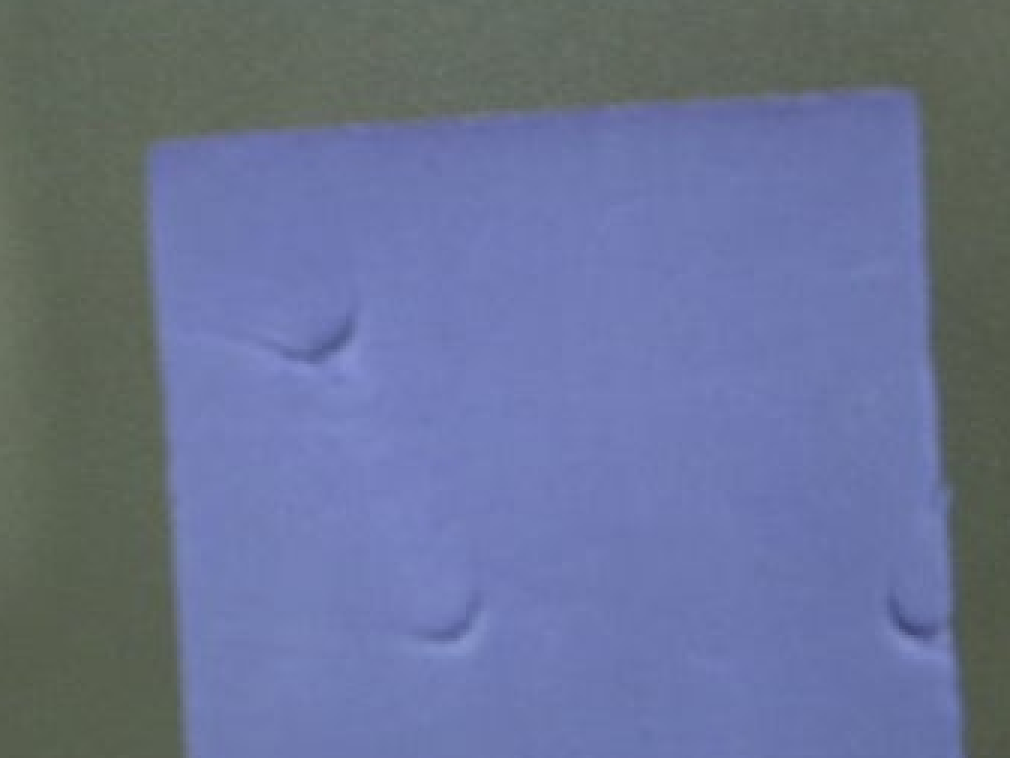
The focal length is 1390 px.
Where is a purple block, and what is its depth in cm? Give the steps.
Pixel: (560, 491)
Opposite edges: (175, 521), (940, 469)
Span in the image = sqrt((940 - 175)^2 + (521 - 469)^2) = 767 px
Physical span ≈ 6.1 cm
Distance from the camera = focal length * physical span / span in the image = 1390 * 6.1 / 767 = 11.1 cm
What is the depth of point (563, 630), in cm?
11.0
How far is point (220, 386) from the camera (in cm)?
11.2
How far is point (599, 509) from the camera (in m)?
0.110
